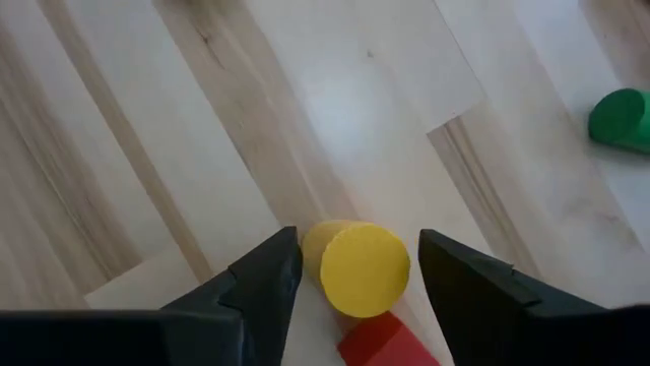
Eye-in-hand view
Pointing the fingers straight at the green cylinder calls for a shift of 5.7 inches right and 1.1 inches up.
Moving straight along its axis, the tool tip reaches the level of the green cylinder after 3.2 inches.
